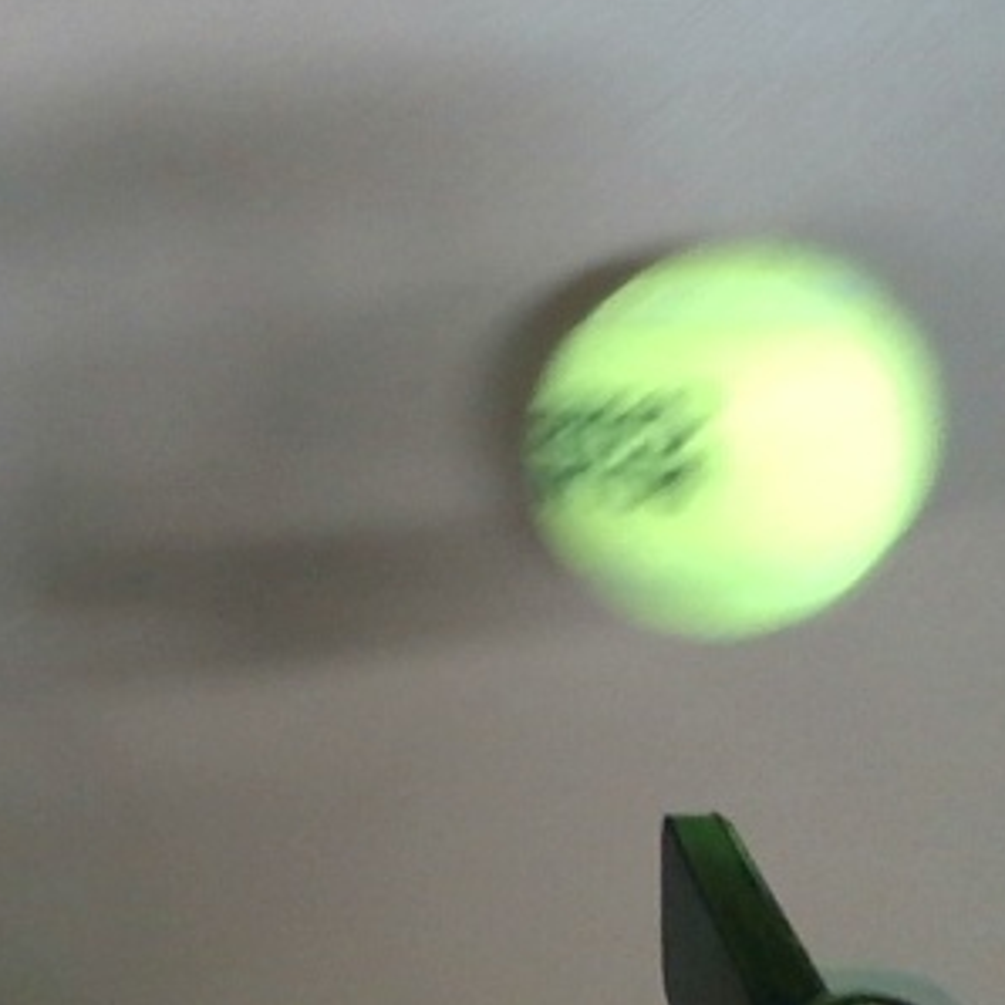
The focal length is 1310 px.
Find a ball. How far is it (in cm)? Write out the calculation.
Position in the image: (736, 423)
Opposite edges: (600, 303), (869, 572)
Apparent span = √((869 - 600)² + (572 - 303)²) = 380 px
True span ≈ 6.7 cm
Depth = focal length · true span / apparent span = 1310 · 6.7 / 380 = 23.1 cm
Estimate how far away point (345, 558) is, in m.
0.291
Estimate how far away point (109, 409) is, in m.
0.288
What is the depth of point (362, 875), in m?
0.308
